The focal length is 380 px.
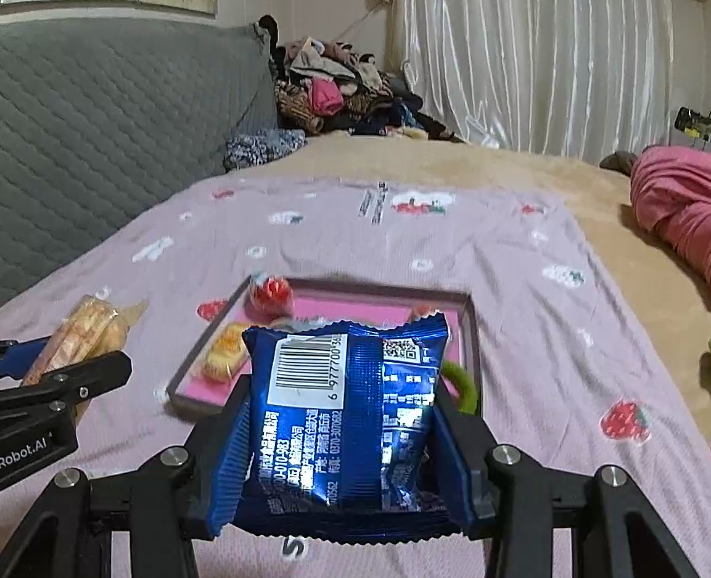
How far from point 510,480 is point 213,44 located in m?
1.601

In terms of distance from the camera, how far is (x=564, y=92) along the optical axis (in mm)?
2082

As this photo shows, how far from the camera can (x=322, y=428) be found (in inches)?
3.81

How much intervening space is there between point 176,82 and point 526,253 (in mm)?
1111

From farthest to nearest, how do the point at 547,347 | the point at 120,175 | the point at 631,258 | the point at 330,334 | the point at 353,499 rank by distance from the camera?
the point at 120,175, the point at 631,258, the point at 547,347, the point at 330,334, the point at 353,499

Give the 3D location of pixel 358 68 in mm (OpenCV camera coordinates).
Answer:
(26, -1230, 1866)

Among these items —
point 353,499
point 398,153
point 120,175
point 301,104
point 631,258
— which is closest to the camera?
point 353,499

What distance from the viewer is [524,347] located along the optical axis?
42.1cm

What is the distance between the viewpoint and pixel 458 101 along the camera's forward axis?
2.201 metres

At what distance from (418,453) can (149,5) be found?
162.7cm

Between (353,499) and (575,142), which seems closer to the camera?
(353,499)

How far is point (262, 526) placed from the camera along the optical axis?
93mm

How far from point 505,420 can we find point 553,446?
0.186 feet

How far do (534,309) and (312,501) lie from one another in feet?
1.543

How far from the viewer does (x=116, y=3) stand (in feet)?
2.693

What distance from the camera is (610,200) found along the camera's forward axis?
933 millimetres

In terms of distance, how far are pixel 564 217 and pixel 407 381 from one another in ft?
2.668

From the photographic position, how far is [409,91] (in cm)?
224.7

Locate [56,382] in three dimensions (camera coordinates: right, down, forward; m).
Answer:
(-0.124, 0.039, 0.118)

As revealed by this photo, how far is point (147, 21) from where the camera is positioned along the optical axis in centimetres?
88.9

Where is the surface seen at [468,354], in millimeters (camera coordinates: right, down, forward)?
(128, 74, 410)

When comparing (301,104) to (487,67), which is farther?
(487,67)

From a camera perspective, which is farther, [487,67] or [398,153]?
[487,67]
